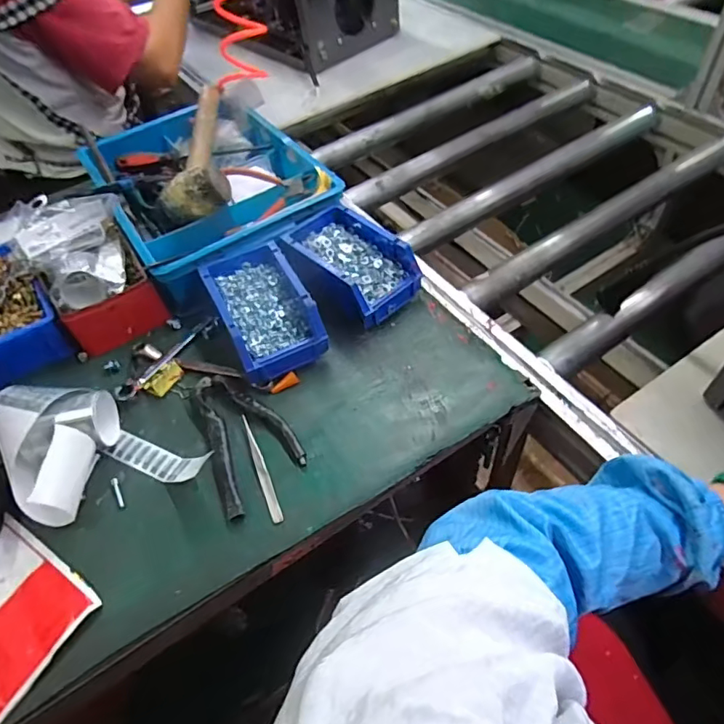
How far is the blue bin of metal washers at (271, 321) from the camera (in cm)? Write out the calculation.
Edges: (240, 253), (294, 371)
Real size parallel to the image plane ≈ 15.7 cm
Size in the image = sqrt((294 - 240)^2 + (371 - 253)^2) = 130 px
Focal length ≈ 530 px
Distance from the camera = focal length * real size / size in the image = 530 * 15.7 / 130 = 64.0 cm
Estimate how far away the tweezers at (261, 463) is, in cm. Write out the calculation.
Edges: (243, 414), (279, 523)
Real size parallel to the image plane ≈ 11.8 cm
Size in the image = sqrt((279 - 243)^2 + (523 - 414)^2) = 115 px
Distance from the camera = focal length * real size / size in the image = 530 * 11.8 / 115 = 54.4 cm
